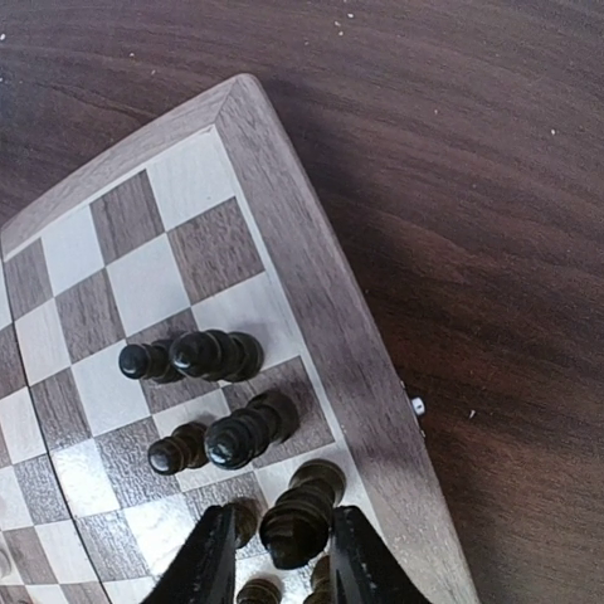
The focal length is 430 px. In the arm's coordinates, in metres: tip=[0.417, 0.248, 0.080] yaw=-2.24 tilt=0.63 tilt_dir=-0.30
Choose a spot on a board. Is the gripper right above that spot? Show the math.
Board: at (195, 227)
Going straight down, the gripper lands at: (282, 527)
Offset right in the image ≈ -0.041 m
Offset up in the image ≈ 0.090 m
Image right, in the arm's axes = (cos(yaw), sin(yaw)) = (cos(-2.24), sin(-2.24)) = (-0.620, -0.784)
Image up, in the arm's axes = (-sin(yaw), cos(yaw)) = (0.784, -0.620)
Move = offset right · image right + offset up · image up = -0.041 · (-0.620, -0.784) + 0.090 · (0.784, -0.620) = (0.096, -0.024) m
New position = tip + move = (0.417, 0.248) + (0.096, -0.024) = (0.513, 0.224) m
Length of the move = √(0.096² + (-0.024)²) = 0.099 m
Lined up (within 0.02 m)? 0.099 ≥ 0.02, so no
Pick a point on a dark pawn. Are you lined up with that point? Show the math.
Dark pawn: at (242, 434)
Going straight down, the gripper lands at: (282, 527)
Offset right in the image ≈ -0.008 m
Offset up in the image ≈ 0.023 m
Image right, in the arm's axes = (cos(yaw), sin(yaw)) = (cos(-2.24), sin(-2.24)) = (-0.620, -0.784)
Image up, in the arm's axes = (-sin(yaw), cos(yaw)) = (0.784, -0.620)
Move = offset right · image right + offset up · image up = -0.008 · (-0.620, -0.784) + 0.023 · (0.784, -0.620) = (0.023, -0.008) m
New position = tip + move = (0.417, 0.248) + (0.023, -0.008) = (0.440, 0.240) m
Length of the move = √(0.023² + (-0.008)²) = 0.024 m
Lined up (within 0.02 m)? 0.024 ≥ 0.02, so no
